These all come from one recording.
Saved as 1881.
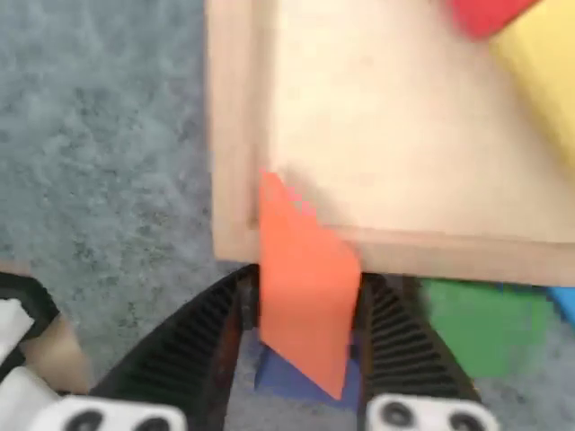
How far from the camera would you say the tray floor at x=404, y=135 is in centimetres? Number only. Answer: 10.9
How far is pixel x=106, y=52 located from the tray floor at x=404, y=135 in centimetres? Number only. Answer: 7.8
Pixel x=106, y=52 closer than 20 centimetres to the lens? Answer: Yes
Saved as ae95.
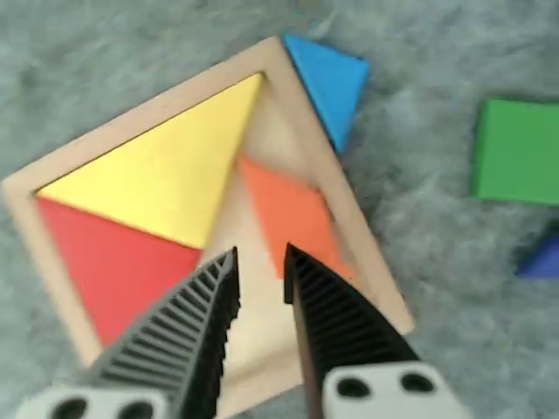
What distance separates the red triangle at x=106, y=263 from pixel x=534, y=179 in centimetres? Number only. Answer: 15.6
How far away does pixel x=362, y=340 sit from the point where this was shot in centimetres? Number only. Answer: 8.7
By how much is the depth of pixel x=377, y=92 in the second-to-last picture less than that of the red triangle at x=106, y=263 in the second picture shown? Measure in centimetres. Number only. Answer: 4.7
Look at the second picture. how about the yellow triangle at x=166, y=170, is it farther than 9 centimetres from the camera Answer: Yes
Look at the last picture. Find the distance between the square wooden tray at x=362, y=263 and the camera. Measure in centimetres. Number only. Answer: 14.3
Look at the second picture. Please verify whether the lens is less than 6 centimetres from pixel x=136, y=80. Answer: No
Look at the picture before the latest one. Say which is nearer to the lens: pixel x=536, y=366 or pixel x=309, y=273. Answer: pixel x=309, y=273
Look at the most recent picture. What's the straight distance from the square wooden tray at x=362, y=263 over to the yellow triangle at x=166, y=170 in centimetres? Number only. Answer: 8.0
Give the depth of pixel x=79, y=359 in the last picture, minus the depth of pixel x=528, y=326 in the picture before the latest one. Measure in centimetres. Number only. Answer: 3.3
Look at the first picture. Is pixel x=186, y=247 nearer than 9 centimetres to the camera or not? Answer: No
